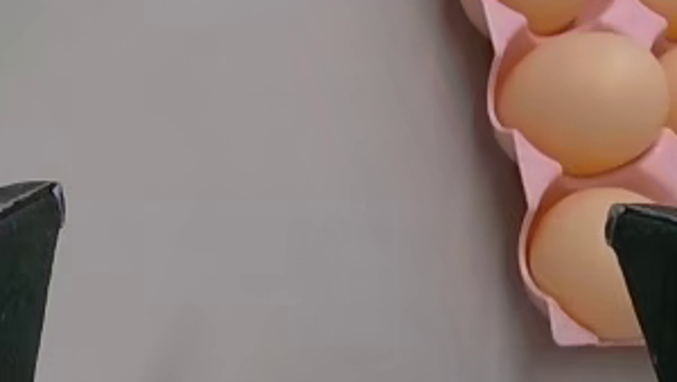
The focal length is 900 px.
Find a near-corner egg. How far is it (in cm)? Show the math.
Position in the image: (587, 96)
Edges: (528, 52), (651, 144)
Apparent size = sqrt((651 - 528)**2 + (144 - 52)**2) = 154 px
True size ~ 4.1 cm
Depth = focal length * true size / apparent size = 900 * 4.1 / 154 = 24.0 cm
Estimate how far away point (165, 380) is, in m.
0.216
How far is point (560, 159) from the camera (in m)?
0.239
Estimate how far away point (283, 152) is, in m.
0.254
